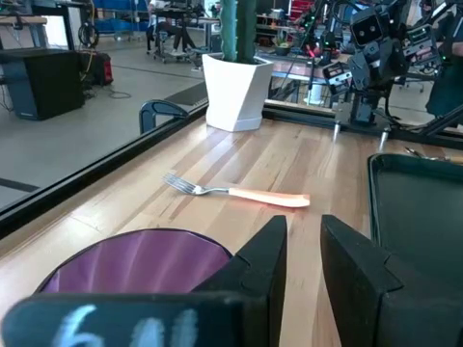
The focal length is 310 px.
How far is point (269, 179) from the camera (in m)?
0.486
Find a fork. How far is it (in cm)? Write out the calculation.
Position in the image: (289, 200)
Endpoints: (165, 182), (308, 204)
Apparent size = √((308 − 165)² + (204 − 182)²) = 145 px
Actual size ≈ 20.7 cm
Distance from the camera = focal length × actual size ÷ apparent size = 310 × 20.7 ÷ 145 = 44.3 cm
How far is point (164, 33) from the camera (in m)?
5.490
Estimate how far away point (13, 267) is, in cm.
28.6
